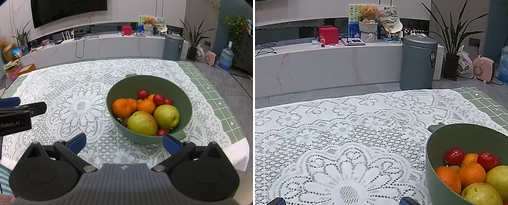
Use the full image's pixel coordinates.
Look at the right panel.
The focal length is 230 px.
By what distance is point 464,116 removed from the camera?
1.922 feet

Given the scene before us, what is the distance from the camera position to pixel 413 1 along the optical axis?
1.88 meters

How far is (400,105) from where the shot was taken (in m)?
0.60

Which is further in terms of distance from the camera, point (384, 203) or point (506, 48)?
point (506, 48)

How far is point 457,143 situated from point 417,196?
4.62 inches

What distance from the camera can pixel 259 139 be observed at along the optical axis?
0.43 m

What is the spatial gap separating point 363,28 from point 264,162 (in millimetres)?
1526

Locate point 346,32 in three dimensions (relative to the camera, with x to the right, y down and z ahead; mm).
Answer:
(-269, -578, 1832)

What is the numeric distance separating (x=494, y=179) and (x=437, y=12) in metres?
1.93

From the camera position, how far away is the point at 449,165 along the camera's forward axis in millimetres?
375

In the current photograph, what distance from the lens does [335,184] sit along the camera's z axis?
0.34 meters

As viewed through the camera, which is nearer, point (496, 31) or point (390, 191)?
point (390, 191)

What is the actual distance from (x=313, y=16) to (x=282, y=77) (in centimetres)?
53.9

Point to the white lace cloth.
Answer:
(285, 137)

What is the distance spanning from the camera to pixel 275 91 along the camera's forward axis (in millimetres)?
1511

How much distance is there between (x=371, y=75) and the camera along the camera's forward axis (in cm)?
175.6

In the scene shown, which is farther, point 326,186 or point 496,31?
point 496,31

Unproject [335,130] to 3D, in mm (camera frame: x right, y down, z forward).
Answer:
(-97, 58, 481)
